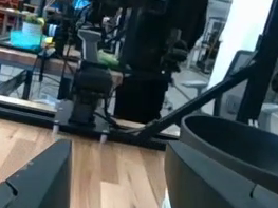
Distance of the person near 159,10 from the lens in m?

0.62

Is the separation between the point at 32,37 and the camera under 1 m? Return a boolean.

false

If I'm looking through this camera, how far away is the point at 15,6 in m?

5.20

depth from camera for the point at 57,107
I need it in m.

0.81

Is the camera closer to the point at 253,1 than to the point at 32,58? Return a boolean.

false

